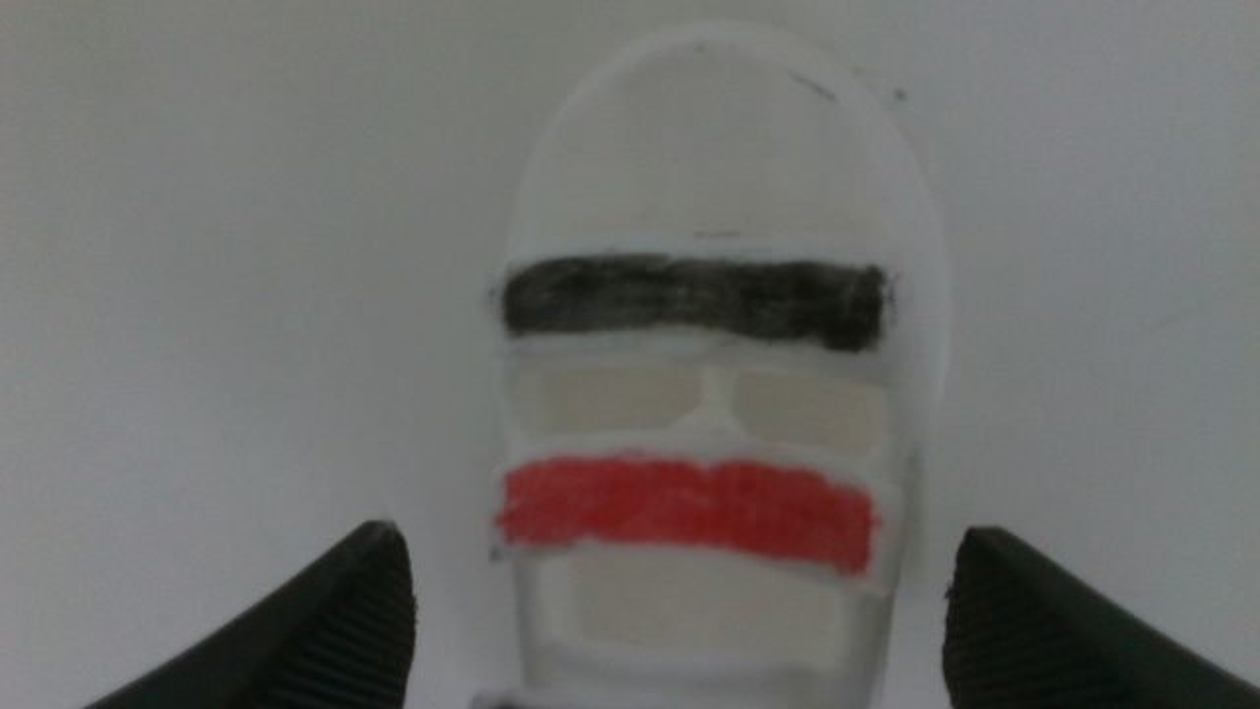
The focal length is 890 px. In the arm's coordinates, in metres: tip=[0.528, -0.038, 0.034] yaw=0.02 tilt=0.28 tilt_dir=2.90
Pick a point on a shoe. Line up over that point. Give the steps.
Shoe: at (699, 258)
Spot straight below the gripper: (690, 565)
Error right in the picture ≈ -0.002 m
Error up in the picture ≈ 0.041 m
Picture right, in the arm's axes = (cos(yaw), sin(yaw)) = (cos(0.02), sin(0.02)) = (1.000, 0.020)
Picture up, in the arm's axes = (-sin(yaw), cos(yaw)) = (-0.020, 1.000)
Move = error right · picture right + error up · picture up = -0.002 · (1.000, 0.020) + 0.041 · (-0.020, 1.000) = (-0.003, 0.041) m
New position = tip + move = (0.528, -0.038) + (-0.003, 0.041) = (0.525, 0.003) m
Length of the move = √((-0.003)² + 0.041²) = 0.041 m
Lined up to begin with (within 0.02 m)? 0.041 ≥ 0.02, so no
